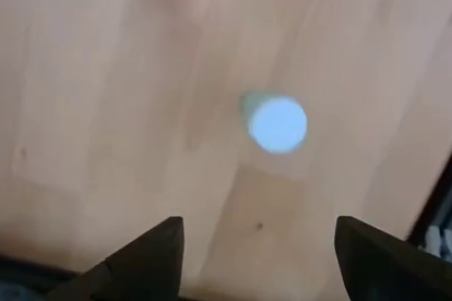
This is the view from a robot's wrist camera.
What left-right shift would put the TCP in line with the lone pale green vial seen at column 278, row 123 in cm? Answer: right 1.5 cm
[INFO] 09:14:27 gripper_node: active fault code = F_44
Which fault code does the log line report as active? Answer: The active fault code is F_44.
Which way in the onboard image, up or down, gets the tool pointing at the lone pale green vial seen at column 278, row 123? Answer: up
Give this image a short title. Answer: Gripper above a small cylinder
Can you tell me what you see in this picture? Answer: A small pale cylinder with a light blue-white top stands on a light wooden surface, with two dark gripper fingers at the bottom of the view.
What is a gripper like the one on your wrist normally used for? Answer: Grasping and holding objects
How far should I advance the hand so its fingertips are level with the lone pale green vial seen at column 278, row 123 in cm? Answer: 7.1 cm
